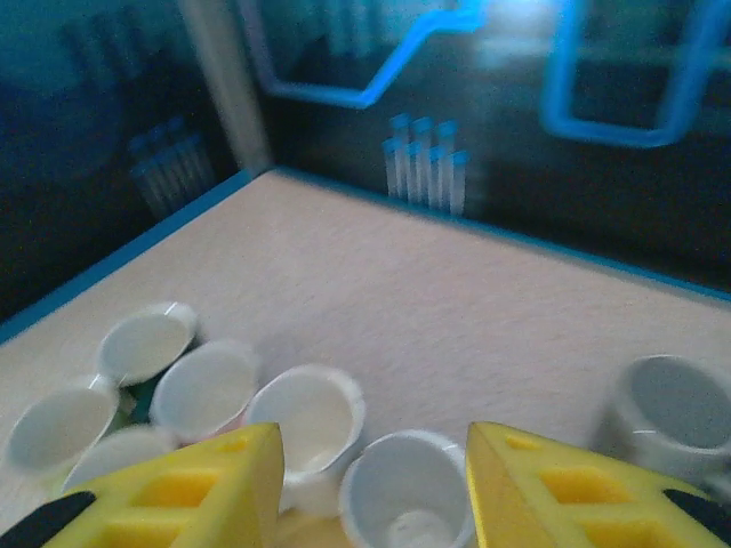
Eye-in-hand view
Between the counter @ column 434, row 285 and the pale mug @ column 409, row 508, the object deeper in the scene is the counter.
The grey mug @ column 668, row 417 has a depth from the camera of 28.3 cm.
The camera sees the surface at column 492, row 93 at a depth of 52.7 cm.
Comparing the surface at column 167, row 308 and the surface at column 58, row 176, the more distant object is the surface at column 58, row 176.
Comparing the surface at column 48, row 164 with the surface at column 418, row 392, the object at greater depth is the surface at column 48, row 164.
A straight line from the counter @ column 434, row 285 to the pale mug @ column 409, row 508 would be 27.2 cm long.
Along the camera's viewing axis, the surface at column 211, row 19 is 70.8 cm out.
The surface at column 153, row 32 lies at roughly 66.3 cm from the camera.
